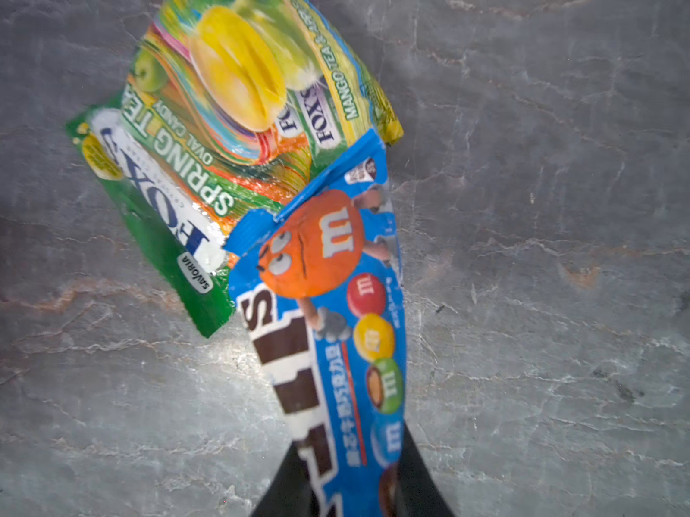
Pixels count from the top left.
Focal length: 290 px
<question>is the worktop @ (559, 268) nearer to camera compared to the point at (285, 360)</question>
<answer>no</answer>
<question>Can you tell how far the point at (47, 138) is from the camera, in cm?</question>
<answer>18.8 cm</answer>
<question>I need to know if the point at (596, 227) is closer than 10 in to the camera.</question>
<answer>yes</answer>
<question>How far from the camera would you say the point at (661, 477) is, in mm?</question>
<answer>162 mm</answer>
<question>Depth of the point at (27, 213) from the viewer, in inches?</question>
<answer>7.7 in</answer>
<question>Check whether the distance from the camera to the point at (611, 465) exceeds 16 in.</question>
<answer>no</answer>
